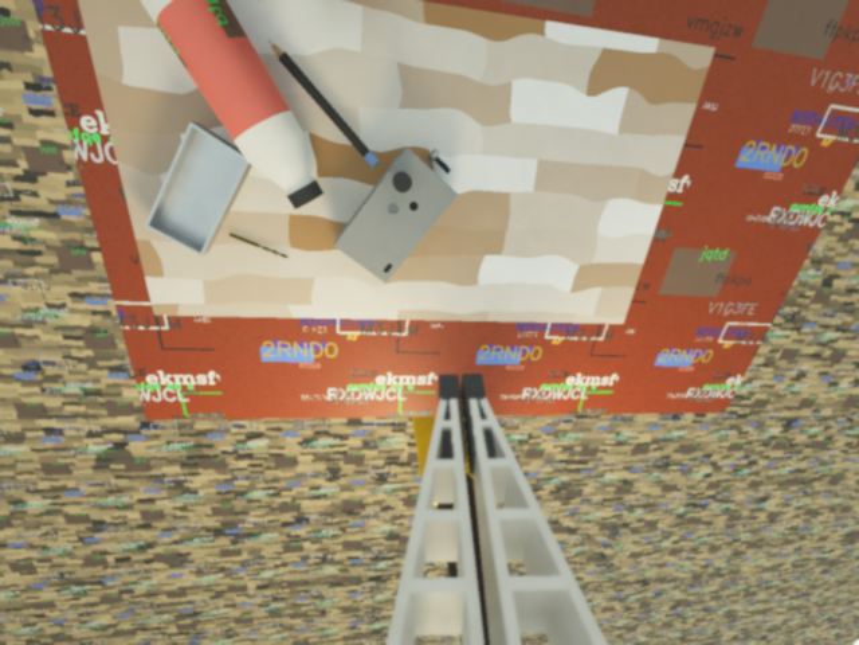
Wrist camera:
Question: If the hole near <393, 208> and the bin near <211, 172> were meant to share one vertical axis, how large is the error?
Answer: roughly 17.3 cm

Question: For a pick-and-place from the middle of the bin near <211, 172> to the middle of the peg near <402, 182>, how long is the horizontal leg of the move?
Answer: roughly 18.1 cm

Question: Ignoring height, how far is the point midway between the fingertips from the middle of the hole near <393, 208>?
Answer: roughly 1.9 cm

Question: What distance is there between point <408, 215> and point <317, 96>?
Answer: roughly 12.5 cm

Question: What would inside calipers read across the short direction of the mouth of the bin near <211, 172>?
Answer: roughly 4.6 cm

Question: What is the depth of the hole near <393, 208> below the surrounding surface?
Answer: roughly 0.5 cm

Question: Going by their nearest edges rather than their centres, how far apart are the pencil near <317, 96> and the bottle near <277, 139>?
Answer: roughly 1.6 cm

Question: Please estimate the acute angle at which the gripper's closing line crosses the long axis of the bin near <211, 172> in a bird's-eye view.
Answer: roughly 53°

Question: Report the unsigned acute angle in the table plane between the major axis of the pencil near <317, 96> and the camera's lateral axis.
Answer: roughly 49°

